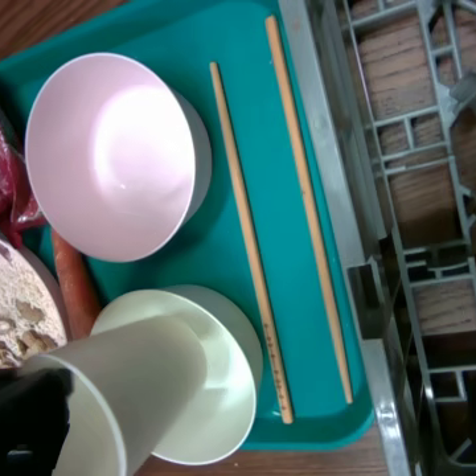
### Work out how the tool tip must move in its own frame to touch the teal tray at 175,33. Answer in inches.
It's 2.3 in left, 3.0 in up and 8.7 in forward in the gripper's frame.

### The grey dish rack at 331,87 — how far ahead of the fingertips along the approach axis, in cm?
9.5 cm ahead.

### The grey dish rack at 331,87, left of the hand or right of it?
It's right for the grey dish rack at 331,87.

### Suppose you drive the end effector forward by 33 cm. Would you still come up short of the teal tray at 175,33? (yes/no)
no

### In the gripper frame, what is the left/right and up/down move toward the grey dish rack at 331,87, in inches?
Shift 0.9 in right and 2.2 in up.

